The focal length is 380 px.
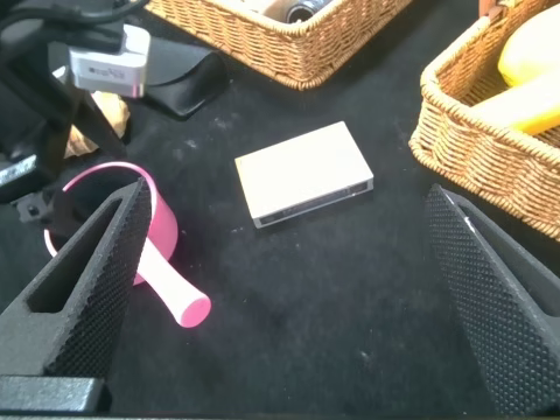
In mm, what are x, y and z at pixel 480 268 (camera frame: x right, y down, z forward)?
(48, 14, 94)

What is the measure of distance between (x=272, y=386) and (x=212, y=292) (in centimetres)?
7.9

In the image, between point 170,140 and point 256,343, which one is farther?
point 170,140

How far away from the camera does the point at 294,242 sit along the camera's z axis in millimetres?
288

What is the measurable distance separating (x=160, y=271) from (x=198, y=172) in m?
0.130

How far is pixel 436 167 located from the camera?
295 millimetres

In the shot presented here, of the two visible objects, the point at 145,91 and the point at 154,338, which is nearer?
the point at 154,338

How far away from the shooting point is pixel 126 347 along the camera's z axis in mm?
268

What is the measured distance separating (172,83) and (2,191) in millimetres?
193

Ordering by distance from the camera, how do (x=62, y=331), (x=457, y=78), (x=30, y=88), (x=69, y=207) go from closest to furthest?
(x=62, y=331) → (x=30, y=88) → (x=69, y=207) → (x=457, y=78)

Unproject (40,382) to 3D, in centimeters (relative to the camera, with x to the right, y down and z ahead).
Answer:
(-4.0, 2.9, 6.1)

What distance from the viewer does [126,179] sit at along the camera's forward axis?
0.954 ft

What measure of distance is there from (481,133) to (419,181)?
6.2cm

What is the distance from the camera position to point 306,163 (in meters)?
0.302

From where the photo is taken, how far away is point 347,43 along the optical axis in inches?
14.20

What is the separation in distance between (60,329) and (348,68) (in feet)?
1.173

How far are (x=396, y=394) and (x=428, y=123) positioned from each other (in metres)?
0.184

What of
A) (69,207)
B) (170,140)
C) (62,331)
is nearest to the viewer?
(62,331)

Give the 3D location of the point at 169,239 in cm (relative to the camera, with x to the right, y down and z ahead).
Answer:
(-8.5, 2.3, 28.6)

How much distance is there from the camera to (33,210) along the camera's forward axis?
23.9 cm

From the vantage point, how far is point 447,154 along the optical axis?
280 millimetres

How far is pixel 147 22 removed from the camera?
49.2 centimetres
